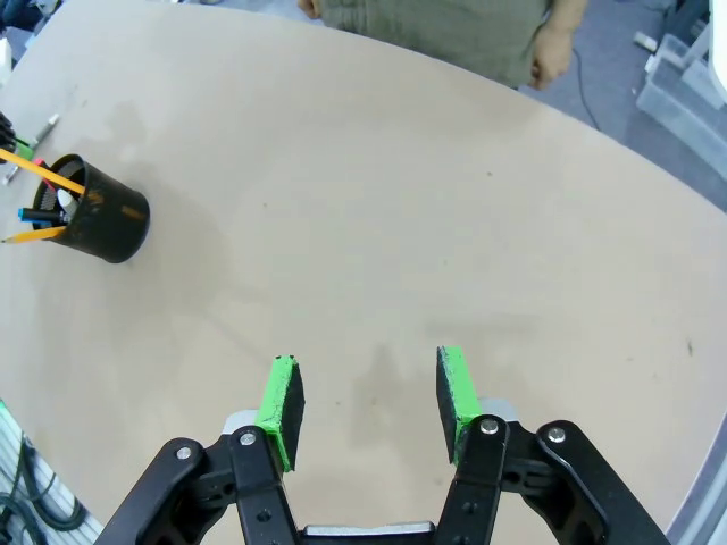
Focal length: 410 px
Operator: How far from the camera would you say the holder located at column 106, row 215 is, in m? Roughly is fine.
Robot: 0.31 m.
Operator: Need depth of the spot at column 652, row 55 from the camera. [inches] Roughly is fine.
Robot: 50 in.
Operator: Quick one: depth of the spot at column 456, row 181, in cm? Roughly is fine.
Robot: 34 cm.
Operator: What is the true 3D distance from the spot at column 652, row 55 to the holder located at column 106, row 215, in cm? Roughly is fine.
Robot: 198 cm.
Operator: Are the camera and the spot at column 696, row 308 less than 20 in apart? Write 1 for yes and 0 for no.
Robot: 1
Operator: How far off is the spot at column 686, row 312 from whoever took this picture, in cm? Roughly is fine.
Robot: 28 cm.
